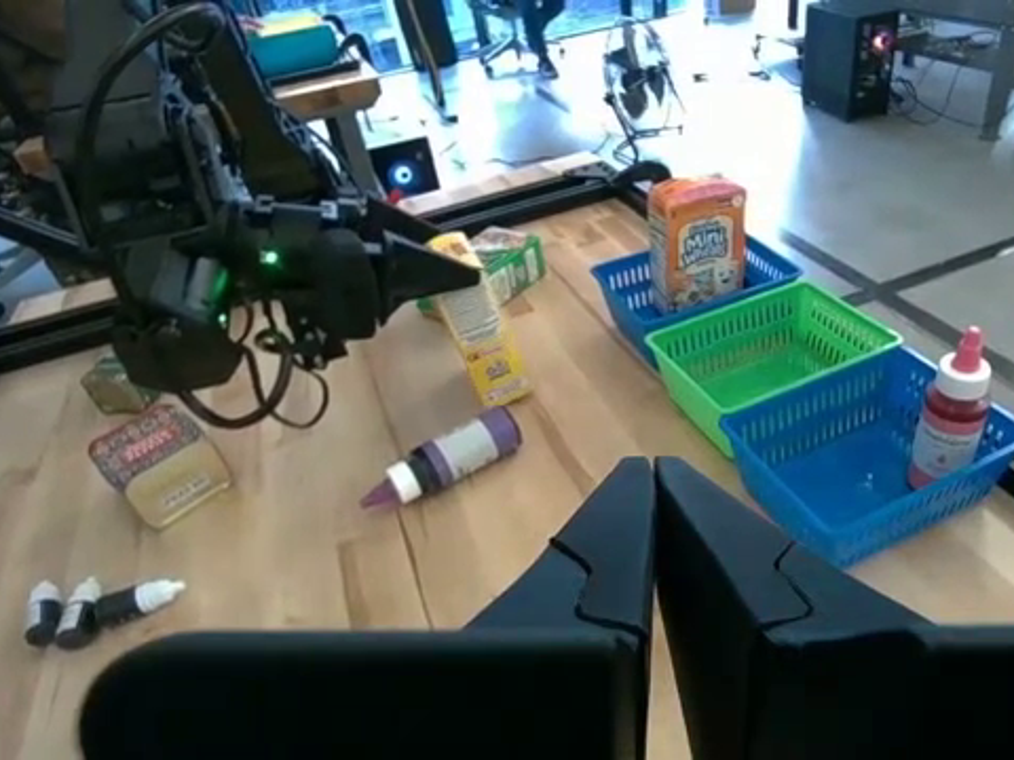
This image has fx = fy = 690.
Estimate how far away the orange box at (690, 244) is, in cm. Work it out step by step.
Actual span ≈ 7.9 cm
Edges: (651, 244), (744, 244)
Span in pixels = 744 − 651 = 93 px
Distance from the camera = focal length × actual span / span in pixels = 690 × 7.9 / 93 = 58.6 cm
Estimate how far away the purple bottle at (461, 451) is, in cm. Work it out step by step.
Actual span ≈ 11.8 cm
Edges: (362, 503), (515, 423)
Span in pixels = √((515 − 362)² + (503 − 423)²) = 173 px
Distance from the camera = focal length × actual span / span in pixels = 690 × 11.8 / 173 = 47.1 cm
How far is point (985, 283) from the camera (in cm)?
214.1
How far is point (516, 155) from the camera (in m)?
3.214
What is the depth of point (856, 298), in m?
2.140
